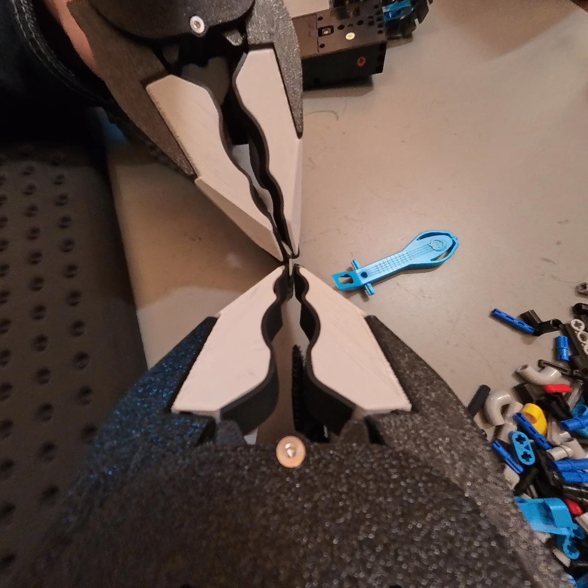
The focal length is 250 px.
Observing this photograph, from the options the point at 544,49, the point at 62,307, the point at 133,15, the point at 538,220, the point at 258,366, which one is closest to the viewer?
the point at 258,366

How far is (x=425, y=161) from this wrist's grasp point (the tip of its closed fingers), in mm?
158

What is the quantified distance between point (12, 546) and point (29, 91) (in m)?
0.28

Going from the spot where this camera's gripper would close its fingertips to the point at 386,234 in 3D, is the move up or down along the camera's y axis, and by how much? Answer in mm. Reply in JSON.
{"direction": "up", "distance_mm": 30}

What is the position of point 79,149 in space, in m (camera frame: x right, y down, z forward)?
(-0.183, -0.123, 0.211)

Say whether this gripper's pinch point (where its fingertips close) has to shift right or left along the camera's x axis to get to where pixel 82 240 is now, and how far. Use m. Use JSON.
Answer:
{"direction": "left", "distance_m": 0.152}

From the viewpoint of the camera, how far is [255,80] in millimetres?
120

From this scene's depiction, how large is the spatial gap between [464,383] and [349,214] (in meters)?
0.14

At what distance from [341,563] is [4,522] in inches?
7.64

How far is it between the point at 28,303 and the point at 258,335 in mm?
182

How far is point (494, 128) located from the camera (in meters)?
0.21

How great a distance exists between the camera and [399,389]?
0.07 metres

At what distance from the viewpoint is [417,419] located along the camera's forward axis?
61mm

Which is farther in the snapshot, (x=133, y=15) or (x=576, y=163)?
(x=576, y=163)

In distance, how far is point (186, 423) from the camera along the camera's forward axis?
61 mm

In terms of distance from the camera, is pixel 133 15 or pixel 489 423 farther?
pixel 489 423

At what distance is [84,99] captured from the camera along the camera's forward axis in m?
0.19

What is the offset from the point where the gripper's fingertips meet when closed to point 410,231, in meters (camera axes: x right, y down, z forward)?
(0.090, -0.033, 0.036)

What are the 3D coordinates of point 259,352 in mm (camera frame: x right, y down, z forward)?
(-11, 19, 80)

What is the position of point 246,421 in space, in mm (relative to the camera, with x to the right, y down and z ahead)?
(-14, 36, 70)

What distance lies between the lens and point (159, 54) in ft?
0.36

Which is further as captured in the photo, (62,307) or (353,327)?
(62,307)

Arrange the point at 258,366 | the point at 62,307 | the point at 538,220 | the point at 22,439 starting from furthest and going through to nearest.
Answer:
1. the point at 538,220
2. the point at 62,307
3. the point at 22,439
4. the point at 258,366

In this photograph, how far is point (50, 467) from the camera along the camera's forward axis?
133 millimetres

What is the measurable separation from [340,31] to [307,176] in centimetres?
13.4

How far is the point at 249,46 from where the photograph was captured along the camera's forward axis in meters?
0.12

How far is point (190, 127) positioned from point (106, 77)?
3.5cm
